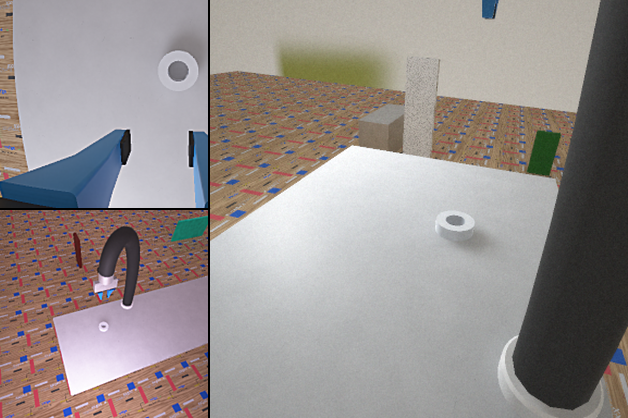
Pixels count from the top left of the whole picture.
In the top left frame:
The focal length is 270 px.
Is the point at (14, 112) in front of the point at (45, 155), as seen from the camera?
(A) Yes
(B) No
B
How far away from the viewer does the point at (172, 22) sit?
(A) 9 inches
(B) 15 inches
(C) 26 inches
B
Distance between the point at (172, 22) and the point at (45, 155) please
(A) 13 inches
(B) 6 inches
A
How far does the point at (118, 123) lie from the point of view of this shot?
(A) 18 inches
(B) 11 inches
A
What's the camera depth reading for the point at (117, 193)?
(A) 92 inches
(B) 55 inches
(C) 20 inches
(D) 33 inches
C
